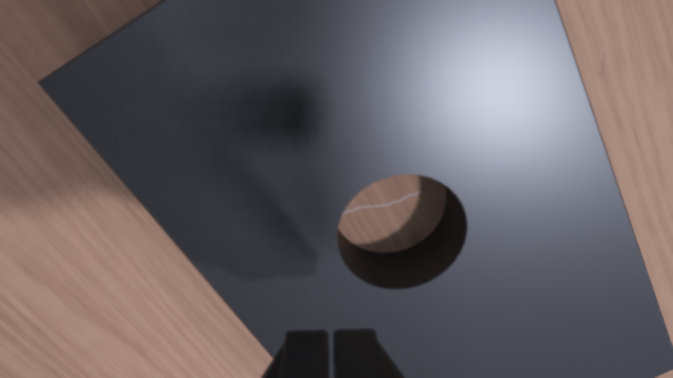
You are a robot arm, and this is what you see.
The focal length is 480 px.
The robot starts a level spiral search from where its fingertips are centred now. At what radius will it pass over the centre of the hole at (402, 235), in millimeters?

24

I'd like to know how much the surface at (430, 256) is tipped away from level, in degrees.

90

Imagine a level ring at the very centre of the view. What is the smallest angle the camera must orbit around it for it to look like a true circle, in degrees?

24

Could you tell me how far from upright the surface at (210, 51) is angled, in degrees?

90

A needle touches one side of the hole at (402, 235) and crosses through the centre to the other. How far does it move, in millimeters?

35

